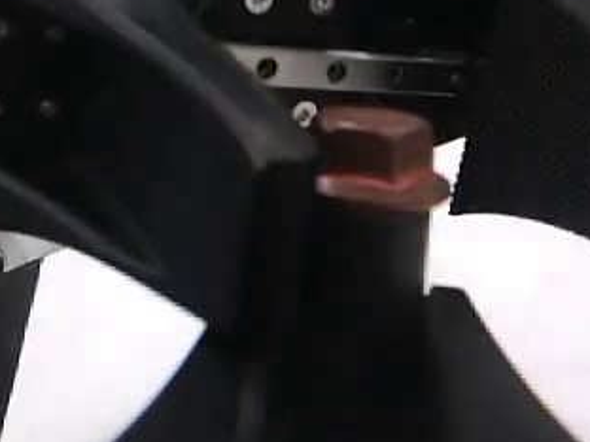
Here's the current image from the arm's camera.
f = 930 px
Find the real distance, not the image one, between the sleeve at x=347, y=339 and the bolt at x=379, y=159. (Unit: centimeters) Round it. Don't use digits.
Two centimetres
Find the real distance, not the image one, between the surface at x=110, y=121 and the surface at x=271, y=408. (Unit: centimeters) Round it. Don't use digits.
Four centimetres
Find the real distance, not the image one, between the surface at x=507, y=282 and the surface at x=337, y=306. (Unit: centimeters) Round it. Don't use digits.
Thirty-six centimetres
